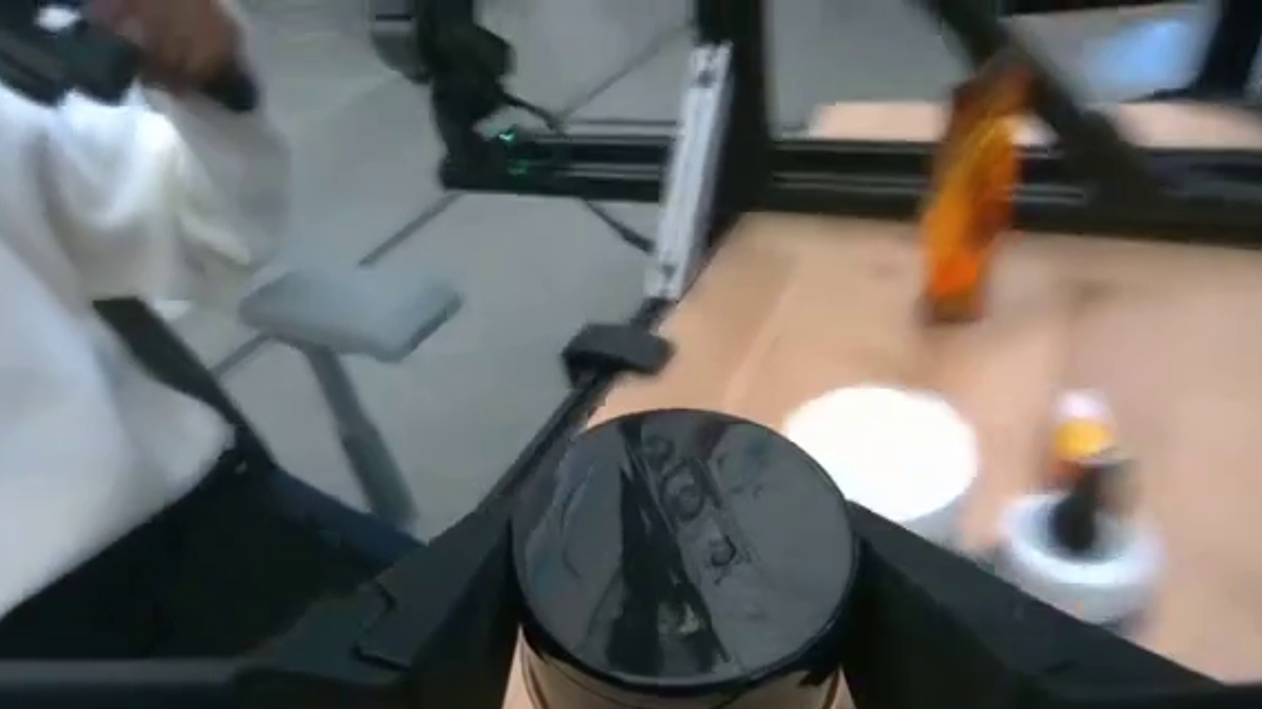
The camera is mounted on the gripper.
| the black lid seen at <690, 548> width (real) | 4.1 centimetres |
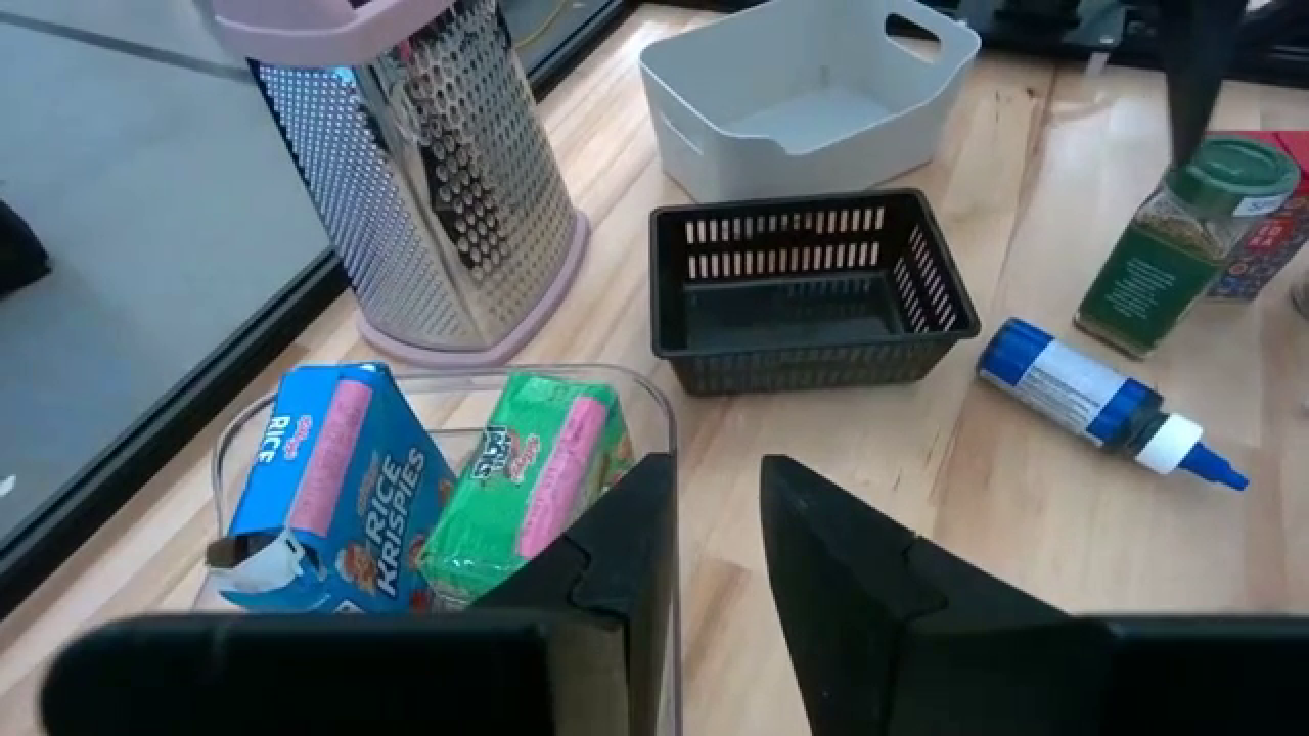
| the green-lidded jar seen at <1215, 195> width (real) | 4.6 centimetres |
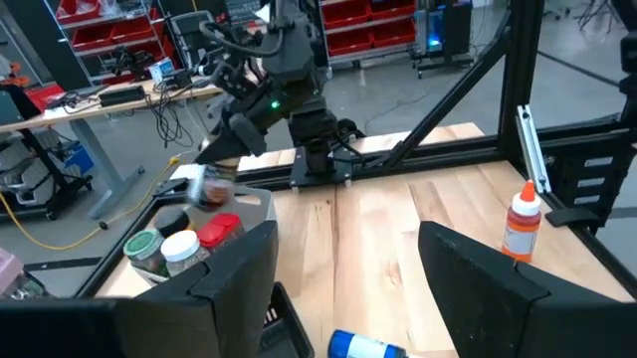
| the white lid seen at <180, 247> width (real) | 4.4 centimetres |
